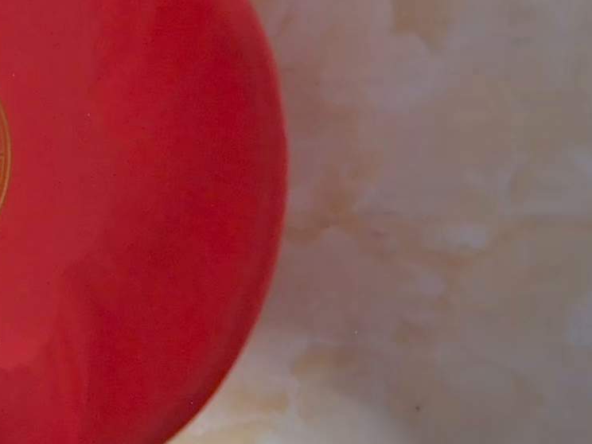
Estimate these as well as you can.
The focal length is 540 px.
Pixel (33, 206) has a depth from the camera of 144 millimeters.
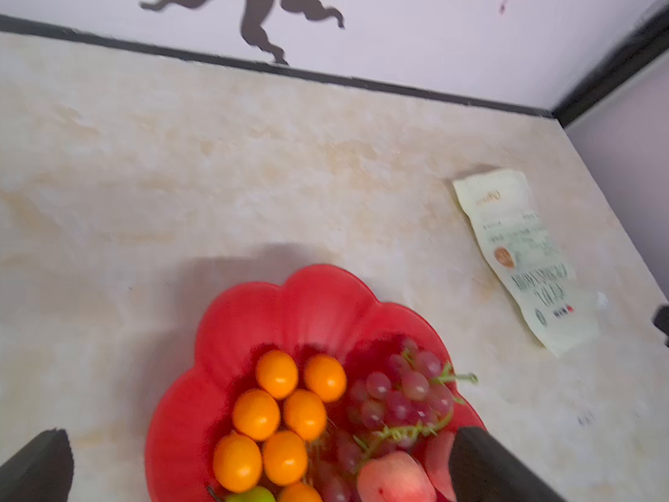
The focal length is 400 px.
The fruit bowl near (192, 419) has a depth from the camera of 260 millimeters.
